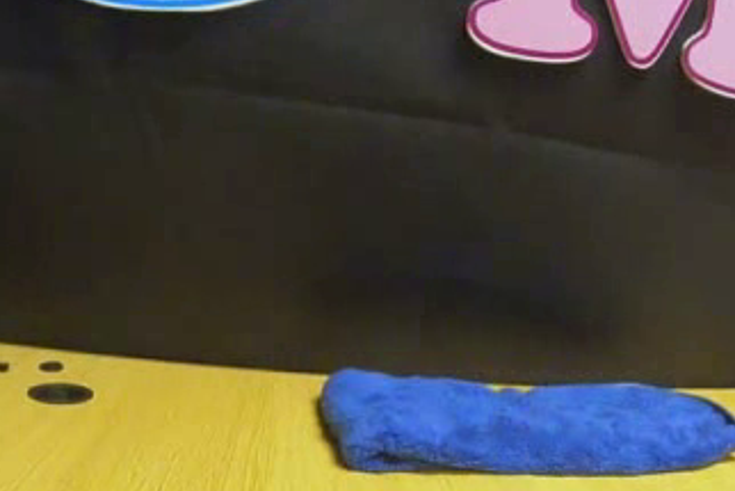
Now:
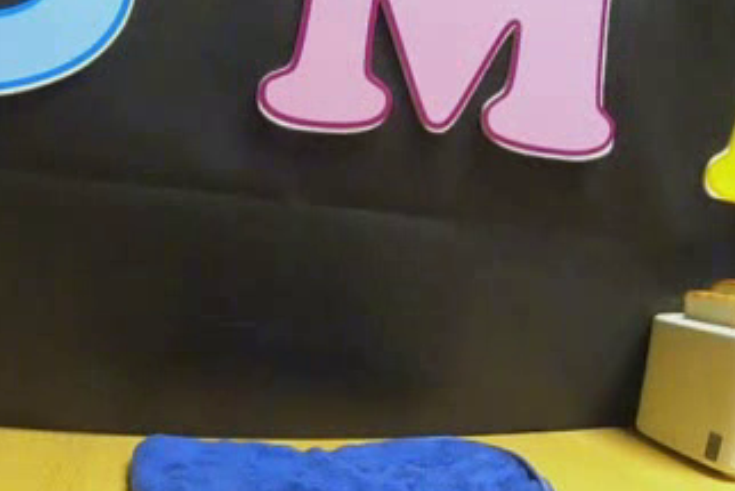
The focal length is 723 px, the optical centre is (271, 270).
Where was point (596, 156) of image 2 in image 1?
out of view
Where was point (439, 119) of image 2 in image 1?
[642, 55]
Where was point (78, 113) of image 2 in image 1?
[281, 35]
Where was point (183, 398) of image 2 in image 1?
[374, 334]
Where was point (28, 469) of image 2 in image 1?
[214, 401]
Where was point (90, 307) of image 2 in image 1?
[290, 234]
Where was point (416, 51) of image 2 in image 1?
out of view
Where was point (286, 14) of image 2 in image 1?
out of view
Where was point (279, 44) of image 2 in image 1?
out of view
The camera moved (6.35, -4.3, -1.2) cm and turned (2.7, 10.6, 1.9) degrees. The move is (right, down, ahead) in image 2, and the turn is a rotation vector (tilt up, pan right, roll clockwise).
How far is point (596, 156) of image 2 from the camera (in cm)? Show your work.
Same point in image 1: out of view, so can't triangulate
Estimated depth ≈ 69.3 cm
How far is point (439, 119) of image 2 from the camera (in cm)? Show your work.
Same point in image 1: (642, 55)
Lens distortion: too large to triangulate
Estimated depth ≈ 65.1 cm
